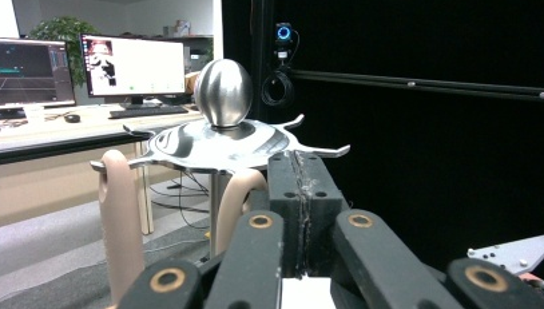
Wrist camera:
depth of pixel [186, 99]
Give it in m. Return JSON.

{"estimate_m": 1.92}

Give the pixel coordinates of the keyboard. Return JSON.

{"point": [146, 111]}

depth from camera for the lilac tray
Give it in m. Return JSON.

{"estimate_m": null}

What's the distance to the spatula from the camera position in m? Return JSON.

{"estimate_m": null}

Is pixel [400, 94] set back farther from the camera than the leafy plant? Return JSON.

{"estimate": false}

